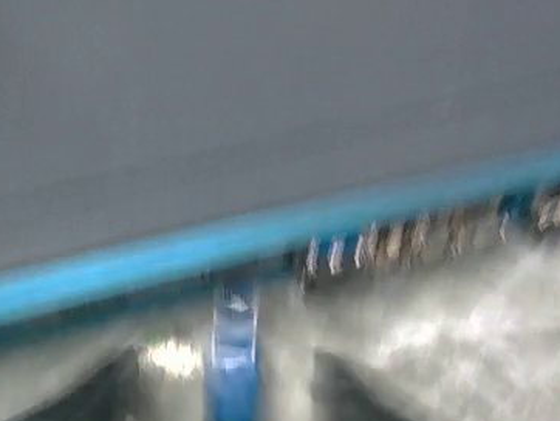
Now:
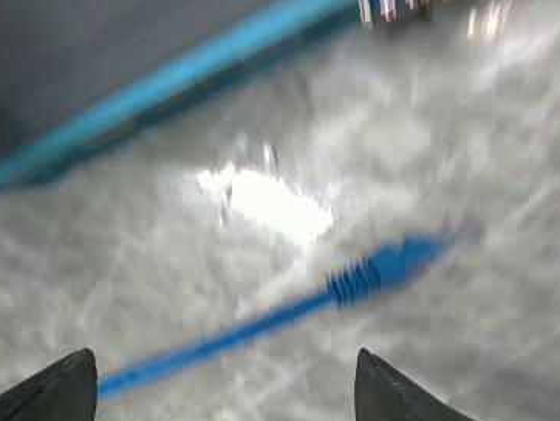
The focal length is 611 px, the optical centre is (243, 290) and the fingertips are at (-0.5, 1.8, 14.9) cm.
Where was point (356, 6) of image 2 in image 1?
[302, 251]
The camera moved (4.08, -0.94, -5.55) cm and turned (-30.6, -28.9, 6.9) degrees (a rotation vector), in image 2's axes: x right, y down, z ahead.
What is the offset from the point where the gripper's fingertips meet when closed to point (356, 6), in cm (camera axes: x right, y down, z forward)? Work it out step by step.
In image 1: (302, 251)
Lens distortion: small
Corrected for the turn = (302, 251) rotated by (30.6, 28.9, -6.9) degrees = (699, -231)
Shift in x = 699 - 356 = 343 px
Pixels from centre = 699 - 243 = 456 px
Depth = (focal length × move right - pixels from centre × move ahead) / shift = (611 × 4.08 - 456 × (-5.55)) / 343 = (2492.88 - (-2530.8)) / 343 = 5023.68 / 343 = 14.6 cm
Right of the camera = (x - centre x) × depth / focal length = (356 - 243) × 14.6 / 611 = 2.7 cm
Down from the camera = (y - centre y) × depth / focal length = (6 - 290) × 14.6 / 611 = -6.8 cm
Offset = (right, down, depth) - fingertips = (2.7, -6.8, 14.6) - (-0.5, 1.8, 14.9) = (3.2, -8.6, -0.3) cm
If I closed now, would that point be between the fingertips? no
